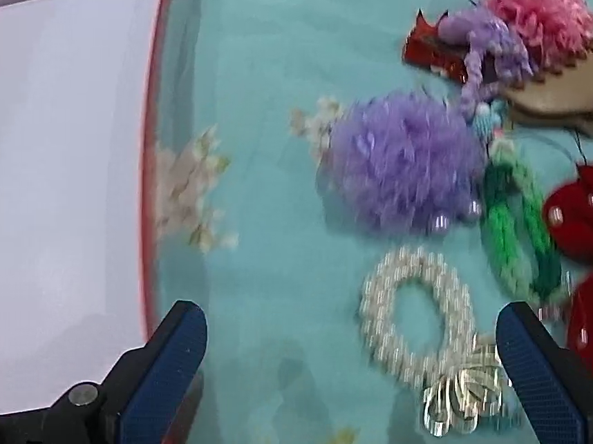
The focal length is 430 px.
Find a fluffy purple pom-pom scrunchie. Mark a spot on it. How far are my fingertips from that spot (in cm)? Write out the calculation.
Where the fingertips would meet: at (349, 302), depth ~ 13.1 cm
Fluffy purple pom-pom scrunchie: at (406, 161), depth ~ 18.4 cm
Ahead = object depth - fingertip depth = 18.4 - 13.1 = 5.3 cm
Right of the fingertips ~ 2.4 cm
Down from the fingertips ~ -4.8 cm
Straight-line distance = sqrt(ahead**2 + right**2 + down**2) = sqrt(5.3**2 + 2.4**2 + (-4.8)**2) = 7.5 cm
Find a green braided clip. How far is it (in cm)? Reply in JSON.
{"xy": [516, 230], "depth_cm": 20.5}
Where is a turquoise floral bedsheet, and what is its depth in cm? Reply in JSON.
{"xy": [267, 16], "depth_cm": 24.1}
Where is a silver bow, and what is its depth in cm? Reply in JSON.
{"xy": [466, 393], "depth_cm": 16.7}
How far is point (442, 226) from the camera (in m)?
0.197
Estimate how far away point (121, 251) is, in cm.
16.4
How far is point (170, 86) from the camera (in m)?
0.202
